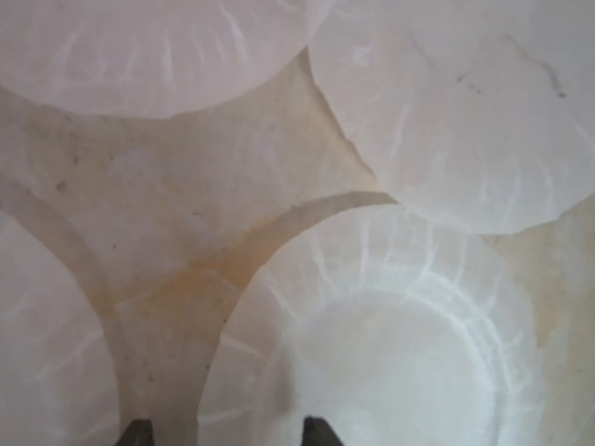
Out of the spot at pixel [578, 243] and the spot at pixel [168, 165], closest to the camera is the spot at pixel [168, 165].
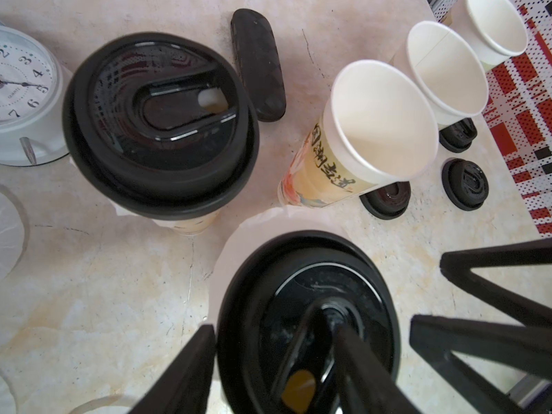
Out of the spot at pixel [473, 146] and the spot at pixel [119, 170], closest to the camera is the spot at pixel [119, 170].
